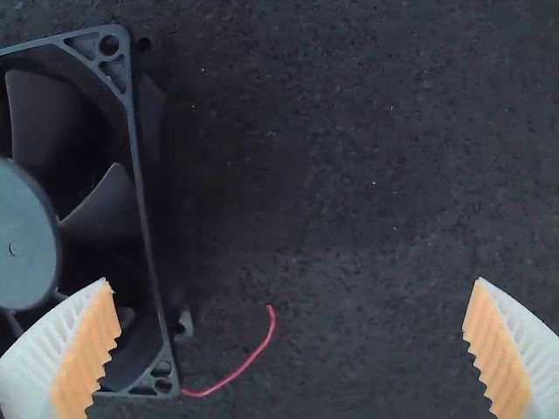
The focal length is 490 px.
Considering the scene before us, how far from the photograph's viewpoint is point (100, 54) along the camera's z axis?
8.5 centimetres

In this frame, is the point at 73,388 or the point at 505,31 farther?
the point at 505,31

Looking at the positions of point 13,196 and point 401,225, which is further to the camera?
point 401,225

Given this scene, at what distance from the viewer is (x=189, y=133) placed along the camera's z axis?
123 millimetres

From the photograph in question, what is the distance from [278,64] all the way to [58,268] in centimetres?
7.5

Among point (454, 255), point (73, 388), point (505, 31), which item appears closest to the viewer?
point (73, 388)

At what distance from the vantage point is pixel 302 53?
0.118m

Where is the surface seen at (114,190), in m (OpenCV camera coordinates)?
(-0.038, -0.007, 0.101)

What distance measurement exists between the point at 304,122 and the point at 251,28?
2.9cm

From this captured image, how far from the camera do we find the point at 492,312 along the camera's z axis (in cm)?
10.7

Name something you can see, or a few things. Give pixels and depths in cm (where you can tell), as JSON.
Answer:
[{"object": "fan", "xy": [71, 210], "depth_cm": 10.4}, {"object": "thin red wire", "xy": [236, 373]}]

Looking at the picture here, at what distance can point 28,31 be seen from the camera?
0.111m

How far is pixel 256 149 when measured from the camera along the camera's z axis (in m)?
0.126

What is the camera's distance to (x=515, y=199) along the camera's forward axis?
13.2 cm

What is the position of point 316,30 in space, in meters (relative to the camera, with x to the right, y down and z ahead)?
(0.008, -0.049, 0.116)

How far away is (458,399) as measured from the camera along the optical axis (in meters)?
0.157

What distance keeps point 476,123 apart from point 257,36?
0.213ft

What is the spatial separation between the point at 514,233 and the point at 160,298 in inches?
4.17
